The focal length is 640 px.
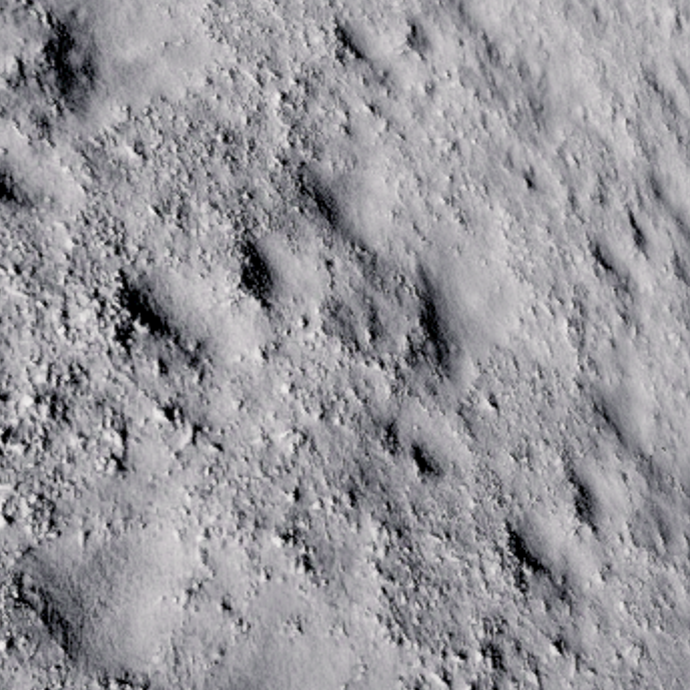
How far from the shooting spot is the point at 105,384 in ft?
16.1

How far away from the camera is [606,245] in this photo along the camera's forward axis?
8328 millimetres

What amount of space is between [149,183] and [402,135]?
9.78 feet

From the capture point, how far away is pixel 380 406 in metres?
5.92

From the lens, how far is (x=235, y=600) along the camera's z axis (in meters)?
4.79

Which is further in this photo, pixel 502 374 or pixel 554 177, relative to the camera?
pixel 554 177

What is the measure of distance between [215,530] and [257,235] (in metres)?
2.61

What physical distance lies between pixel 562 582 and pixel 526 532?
604mm

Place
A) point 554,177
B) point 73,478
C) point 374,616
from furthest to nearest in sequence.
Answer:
point 554,177
point 374,616
point 73,478

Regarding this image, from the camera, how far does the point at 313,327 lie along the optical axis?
588 centimetres

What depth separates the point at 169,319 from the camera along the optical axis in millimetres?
5301

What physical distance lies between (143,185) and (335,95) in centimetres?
251

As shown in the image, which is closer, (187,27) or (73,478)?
(73,478)

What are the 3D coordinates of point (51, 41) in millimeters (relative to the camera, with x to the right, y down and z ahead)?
(-2504, -2624, 5686)

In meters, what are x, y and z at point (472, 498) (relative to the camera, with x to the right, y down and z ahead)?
(1.22, 1.45, 6.03)

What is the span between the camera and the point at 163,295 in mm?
5351

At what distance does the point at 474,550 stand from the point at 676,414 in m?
3.80

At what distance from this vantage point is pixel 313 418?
5.57 metres

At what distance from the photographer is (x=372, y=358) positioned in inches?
239

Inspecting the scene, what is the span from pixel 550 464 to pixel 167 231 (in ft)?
14.5

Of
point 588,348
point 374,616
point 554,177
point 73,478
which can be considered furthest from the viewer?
point 554,177

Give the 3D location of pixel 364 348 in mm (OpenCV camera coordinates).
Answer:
(202, 23, 6059)

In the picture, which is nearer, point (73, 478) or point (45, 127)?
point (73, 478)
